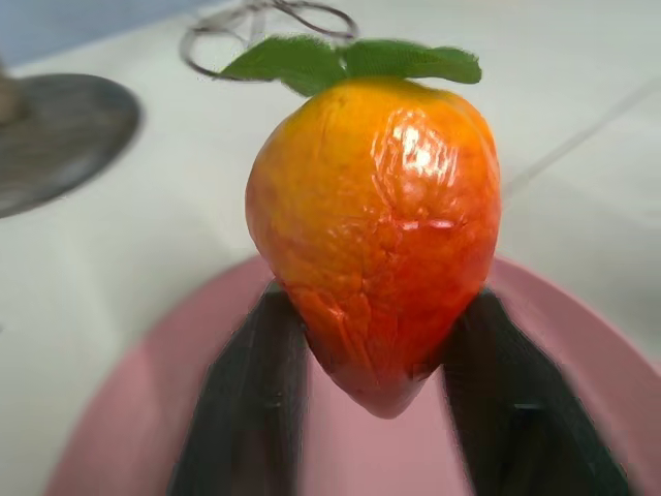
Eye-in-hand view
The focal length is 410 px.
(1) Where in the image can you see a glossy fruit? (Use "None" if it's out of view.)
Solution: (377, 243)
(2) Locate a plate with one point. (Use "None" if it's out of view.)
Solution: (578, 351)
